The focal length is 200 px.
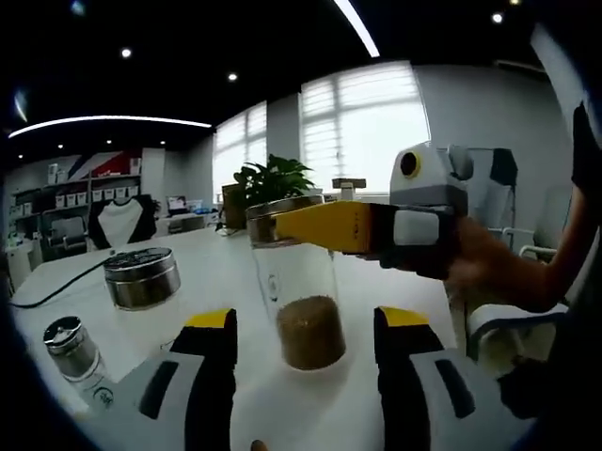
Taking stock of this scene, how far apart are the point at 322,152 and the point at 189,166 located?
3894mm

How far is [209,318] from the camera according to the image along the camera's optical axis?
0.292 feet

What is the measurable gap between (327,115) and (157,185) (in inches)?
166.81

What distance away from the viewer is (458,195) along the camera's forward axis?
0.135 metres

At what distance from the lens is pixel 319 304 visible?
0.355ft

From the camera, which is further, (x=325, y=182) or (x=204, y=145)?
(x=204, y=145)

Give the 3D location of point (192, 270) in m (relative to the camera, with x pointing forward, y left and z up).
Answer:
(0.402, 0.271, -0.110)

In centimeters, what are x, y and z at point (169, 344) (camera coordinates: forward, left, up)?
(8.1, 8.3, -7.3)

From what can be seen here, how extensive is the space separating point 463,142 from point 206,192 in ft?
15.684

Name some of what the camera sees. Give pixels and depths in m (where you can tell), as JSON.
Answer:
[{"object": "white worktop", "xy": [226, 272], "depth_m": 0.395}, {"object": "black cable", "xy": [54, 294]}, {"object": "small shaker", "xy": [71, 346]}, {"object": "seasoning bottle", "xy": [299, 282], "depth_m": 0.106}, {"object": "potted plant", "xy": [266, 183], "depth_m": 0.875}]

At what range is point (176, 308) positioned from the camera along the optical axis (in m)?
0.092

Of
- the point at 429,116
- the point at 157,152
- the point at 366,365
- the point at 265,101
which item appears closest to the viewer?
the point at 366,365

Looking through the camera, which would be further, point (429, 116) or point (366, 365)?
point (429, 116)

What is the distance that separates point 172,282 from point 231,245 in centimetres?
59.4

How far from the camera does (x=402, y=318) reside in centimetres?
8.7

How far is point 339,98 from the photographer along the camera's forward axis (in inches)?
88.89

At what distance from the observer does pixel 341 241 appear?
0.097m

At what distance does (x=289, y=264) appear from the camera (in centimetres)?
10.5
